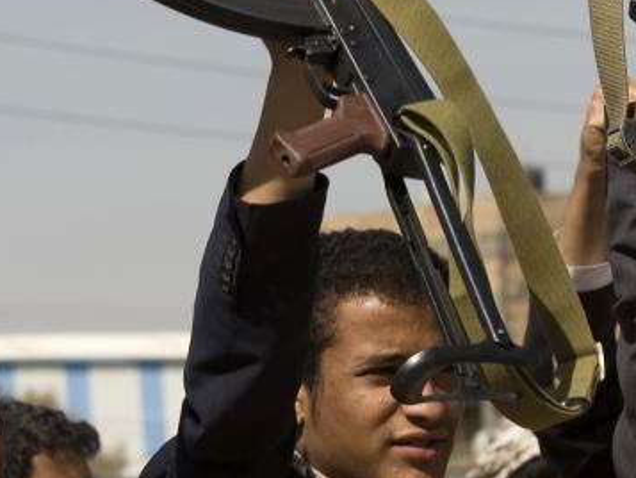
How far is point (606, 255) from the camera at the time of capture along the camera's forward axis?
14.3 feet

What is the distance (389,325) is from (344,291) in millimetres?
111

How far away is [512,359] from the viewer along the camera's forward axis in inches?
131

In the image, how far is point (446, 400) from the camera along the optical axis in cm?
339

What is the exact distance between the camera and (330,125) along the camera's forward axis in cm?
343

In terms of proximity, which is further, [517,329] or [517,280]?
[517,280]

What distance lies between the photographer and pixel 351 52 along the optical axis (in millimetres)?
3564

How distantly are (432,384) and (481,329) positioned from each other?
13.1 inches

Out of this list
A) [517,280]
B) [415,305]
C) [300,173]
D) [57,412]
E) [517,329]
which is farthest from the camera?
[517,280]

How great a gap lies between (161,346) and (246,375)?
25212mm

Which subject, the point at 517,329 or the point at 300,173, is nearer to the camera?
the point at 300,173

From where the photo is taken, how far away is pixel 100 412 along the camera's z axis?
27618 mm

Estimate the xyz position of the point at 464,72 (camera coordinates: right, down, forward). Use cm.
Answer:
(23, -26, 366)

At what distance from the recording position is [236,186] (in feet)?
11.3

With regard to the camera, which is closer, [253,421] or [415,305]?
[253,421]

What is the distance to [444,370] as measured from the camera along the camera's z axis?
3307 mm

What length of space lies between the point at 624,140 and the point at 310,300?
2.48ft

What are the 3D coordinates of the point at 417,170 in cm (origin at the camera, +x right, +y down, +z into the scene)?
(15, -10, 355)

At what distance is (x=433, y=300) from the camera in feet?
11.5

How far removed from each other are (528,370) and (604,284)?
993mm

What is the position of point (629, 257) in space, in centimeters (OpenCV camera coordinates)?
(53, 3, 401)

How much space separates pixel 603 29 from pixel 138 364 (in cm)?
2410

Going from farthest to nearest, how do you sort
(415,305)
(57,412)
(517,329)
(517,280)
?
(517,280)
(517,329)
(57,412)
(415,305)
